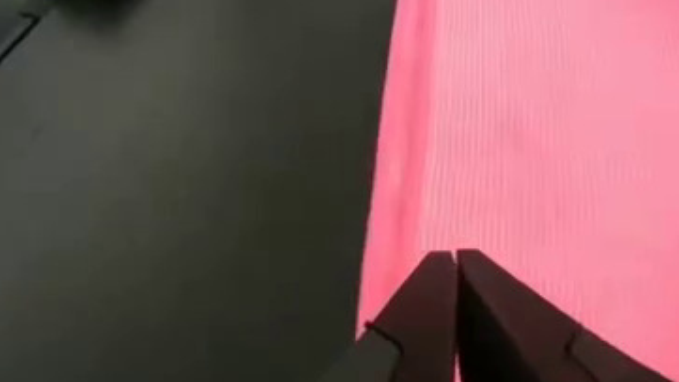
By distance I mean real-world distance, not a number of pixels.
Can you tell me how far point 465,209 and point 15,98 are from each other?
0.191 m

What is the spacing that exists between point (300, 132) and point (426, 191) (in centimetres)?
5.5

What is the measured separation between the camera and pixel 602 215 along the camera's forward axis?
16.7 cm

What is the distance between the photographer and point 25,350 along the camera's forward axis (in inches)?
7.70

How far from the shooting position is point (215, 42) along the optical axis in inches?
9.84

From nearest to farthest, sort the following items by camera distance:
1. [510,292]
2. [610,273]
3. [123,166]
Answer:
[510,292] → [610,273] → [123,166]

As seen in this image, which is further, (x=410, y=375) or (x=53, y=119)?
(x=53, y=119)

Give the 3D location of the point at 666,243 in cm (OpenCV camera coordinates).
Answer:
(8.9, 1.4, 16.0)

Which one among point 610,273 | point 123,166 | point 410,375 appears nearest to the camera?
point 410,375

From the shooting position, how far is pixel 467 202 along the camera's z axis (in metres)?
0.178

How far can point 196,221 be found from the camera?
0.206 m

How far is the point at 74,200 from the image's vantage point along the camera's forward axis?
223 mm

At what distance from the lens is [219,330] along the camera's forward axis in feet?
0.605

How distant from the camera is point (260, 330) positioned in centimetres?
18.1

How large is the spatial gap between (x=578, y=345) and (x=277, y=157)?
15.5 cm

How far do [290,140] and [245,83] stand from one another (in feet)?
0.113

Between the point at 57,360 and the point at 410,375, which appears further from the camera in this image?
the point at 57,360

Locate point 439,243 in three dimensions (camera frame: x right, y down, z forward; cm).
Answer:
(2.9, 1.5, 17.4)

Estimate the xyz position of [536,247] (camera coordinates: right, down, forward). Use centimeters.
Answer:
(5.4, 1.6, 16.5)

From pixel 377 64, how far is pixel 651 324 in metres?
0.128

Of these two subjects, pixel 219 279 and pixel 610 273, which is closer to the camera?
pixel 610 273

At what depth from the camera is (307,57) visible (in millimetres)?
234

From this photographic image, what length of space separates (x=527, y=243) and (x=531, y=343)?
102mm
